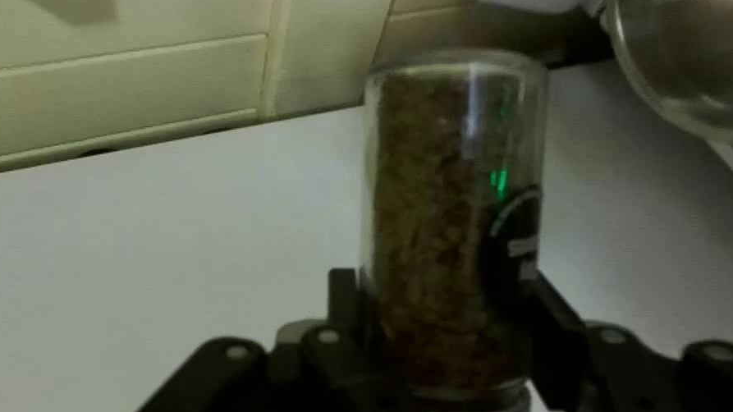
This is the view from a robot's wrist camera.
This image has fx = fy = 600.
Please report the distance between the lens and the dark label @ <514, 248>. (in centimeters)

About 13.2 cm.

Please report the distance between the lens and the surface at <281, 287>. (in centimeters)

About 39.1 cm.

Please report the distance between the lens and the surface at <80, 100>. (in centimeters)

About 45.4 cm.

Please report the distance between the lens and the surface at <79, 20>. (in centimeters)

About 40.3 cm.

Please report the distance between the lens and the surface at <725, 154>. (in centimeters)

About 47.6 cm.

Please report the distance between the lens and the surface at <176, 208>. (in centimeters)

About 40.5 cm.

